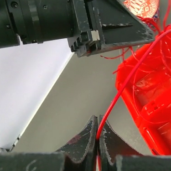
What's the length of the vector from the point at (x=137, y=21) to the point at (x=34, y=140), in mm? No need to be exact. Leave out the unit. 492
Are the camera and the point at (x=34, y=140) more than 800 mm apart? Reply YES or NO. NO
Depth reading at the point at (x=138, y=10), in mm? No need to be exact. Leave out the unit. 481
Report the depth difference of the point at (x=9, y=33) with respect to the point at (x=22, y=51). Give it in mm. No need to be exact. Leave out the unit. -431
